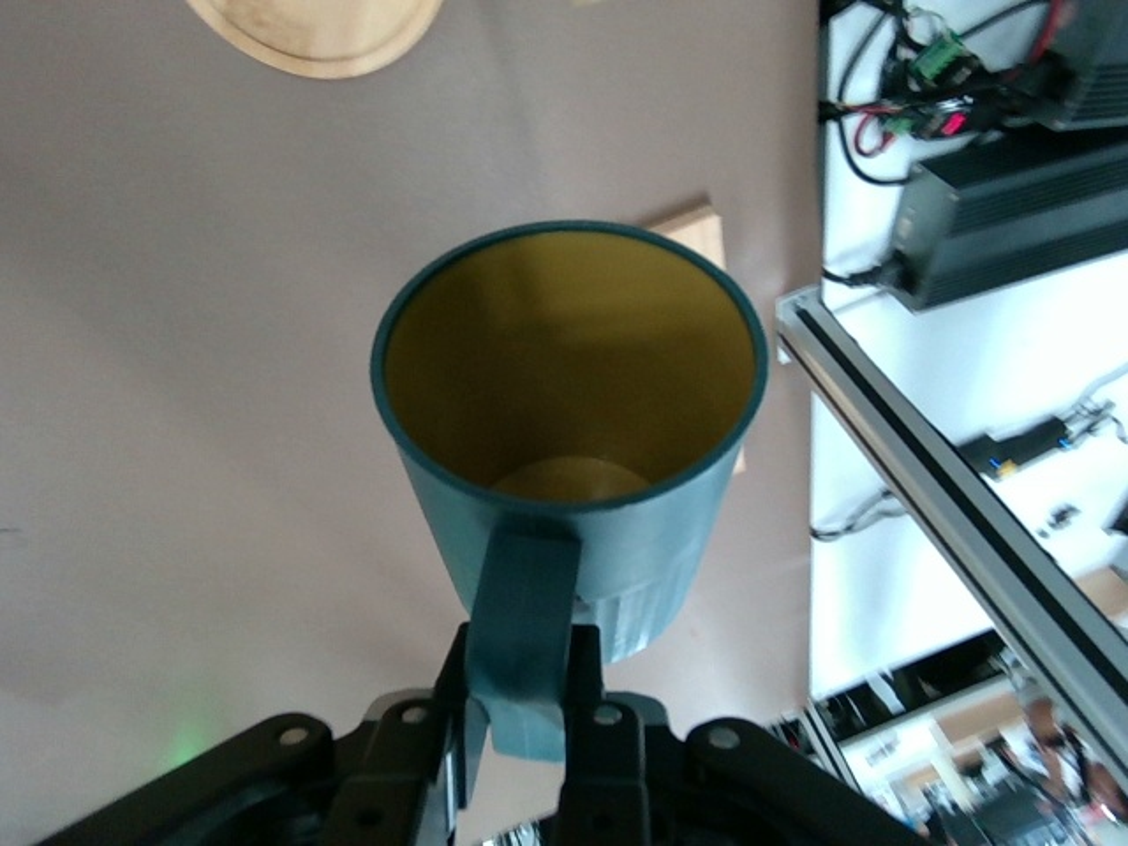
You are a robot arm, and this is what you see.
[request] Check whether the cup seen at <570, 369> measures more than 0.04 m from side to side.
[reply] yes
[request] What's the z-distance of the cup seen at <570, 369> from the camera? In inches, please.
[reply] Approximately 7.9 in.
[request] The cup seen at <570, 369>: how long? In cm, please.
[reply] About 11.0 cm.
